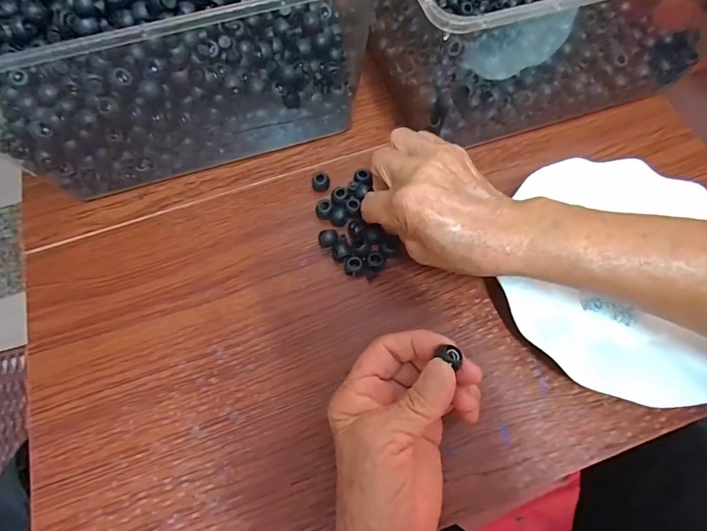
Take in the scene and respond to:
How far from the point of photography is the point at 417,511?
21.6 cm

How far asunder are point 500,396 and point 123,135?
330 millimetres

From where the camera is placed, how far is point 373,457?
0.207 m

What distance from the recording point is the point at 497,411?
0.906 ft

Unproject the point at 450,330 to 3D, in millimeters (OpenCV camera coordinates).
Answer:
(74, 50, 310)

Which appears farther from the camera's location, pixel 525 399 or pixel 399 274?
pixel 399 274

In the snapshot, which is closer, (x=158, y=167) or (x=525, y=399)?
(x=525, y=399)

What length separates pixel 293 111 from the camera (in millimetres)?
332

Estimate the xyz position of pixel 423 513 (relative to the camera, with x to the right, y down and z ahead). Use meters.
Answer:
(0.038, 0.134, 0.220)

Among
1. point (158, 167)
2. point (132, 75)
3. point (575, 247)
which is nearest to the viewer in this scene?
point (575, 247)

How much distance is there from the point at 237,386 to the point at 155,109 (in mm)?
203

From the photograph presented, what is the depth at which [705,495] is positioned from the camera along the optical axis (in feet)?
1.123

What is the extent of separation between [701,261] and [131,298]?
0.354 meters

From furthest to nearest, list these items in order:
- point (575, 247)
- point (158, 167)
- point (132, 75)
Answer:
point (158, 167), point (132, 75), point (575, 247)

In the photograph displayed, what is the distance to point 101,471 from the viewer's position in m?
0.267

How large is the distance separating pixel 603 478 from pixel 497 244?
299mm

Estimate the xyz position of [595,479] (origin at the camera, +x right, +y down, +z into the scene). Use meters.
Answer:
(0.235, 0.208, 0.396)

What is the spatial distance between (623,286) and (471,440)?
134mm

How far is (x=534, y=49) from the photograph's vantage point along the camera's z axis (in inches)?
14.96

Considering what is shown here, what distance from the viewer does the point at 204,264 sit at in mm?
304

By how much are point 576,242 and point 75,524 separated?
34.7 centimetres

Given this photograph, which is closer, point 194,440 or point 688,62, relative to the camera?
point 194,440

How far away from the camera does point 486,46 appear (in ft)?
1.193
